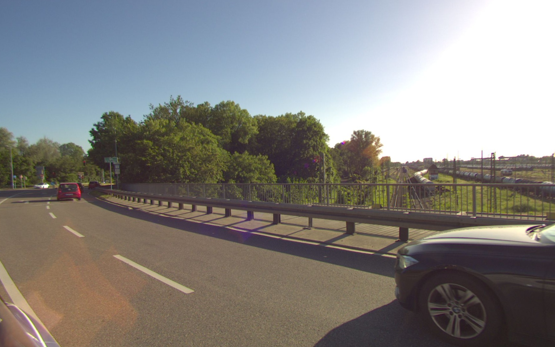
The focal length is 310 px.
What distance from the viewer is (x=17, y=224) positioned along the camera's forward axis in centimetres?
1051

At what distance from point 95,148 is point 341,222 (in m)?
57.3

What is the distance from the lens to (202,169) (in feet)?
127

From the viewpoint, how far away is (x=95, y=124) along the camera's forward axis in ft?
186

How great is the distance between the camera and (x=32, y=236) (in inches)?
319

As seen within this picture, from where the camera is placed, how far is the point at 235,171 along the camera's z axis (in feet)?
146

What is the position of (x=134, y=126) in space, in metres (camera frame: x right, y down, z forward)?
(-19.91, -6.29, 42.85)

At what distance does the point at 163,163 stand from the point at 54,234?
27447 mm

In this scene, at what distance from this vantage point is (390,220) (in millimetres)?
6502

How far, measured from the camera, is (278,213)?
10874 millimetres

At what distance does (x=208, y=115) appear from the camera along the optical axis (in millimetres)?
64535

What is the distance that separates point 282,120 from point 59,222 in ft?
208

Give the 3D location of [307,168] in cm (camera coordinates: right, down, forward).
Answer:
(626, -94, 6350)

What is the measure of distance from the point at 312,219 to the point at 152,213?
7.74 meters

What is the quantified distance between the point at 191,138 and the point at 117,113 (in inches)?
950

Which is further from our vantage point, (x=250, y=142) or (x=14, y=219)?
(x=250, y=142)

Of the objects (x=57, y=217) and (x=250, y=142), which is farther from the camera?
(x=250, y=142)

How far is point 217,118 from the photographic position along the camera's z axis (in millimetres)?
64053

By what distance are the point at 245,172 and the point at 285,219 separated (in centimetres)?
3803

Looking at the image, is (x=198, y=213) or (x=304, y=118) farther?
(x=304, y=118)

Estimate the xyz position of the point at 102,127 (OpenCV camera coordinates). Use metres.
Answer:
(-29.03, -7.41, 51.06)

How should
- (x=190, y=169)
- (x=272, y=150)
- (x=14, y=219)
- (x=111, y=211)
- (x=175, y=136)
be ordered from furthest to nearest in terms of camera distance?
(x=272, y=150), (x=175, y=136), (x=190, y=169), (x=111, y=211), (x=14, y=219)

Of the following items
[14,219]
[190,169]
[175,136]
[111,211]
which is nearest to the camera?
[14,219]
